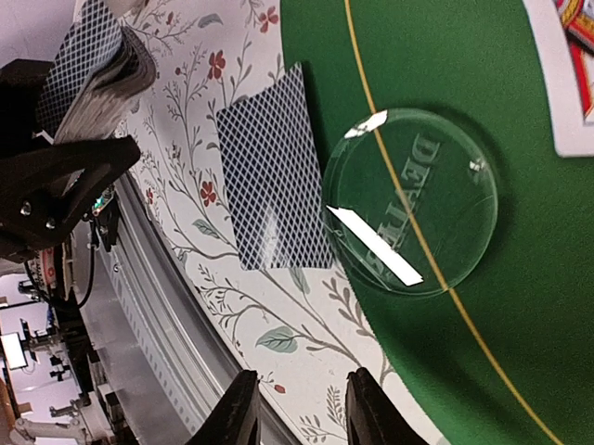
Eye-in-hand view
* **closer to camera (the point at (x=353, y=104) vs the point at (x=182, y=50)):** the point at (x=353, y=104)
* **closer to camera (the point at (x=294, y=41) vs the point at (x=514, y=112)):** the point at (x=514, y=112)
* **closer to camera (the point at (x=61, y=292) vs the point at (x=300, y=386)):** the point at (x=300, y=386)
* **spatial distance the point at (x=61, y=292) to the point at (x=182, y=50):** 74.9 centimeters
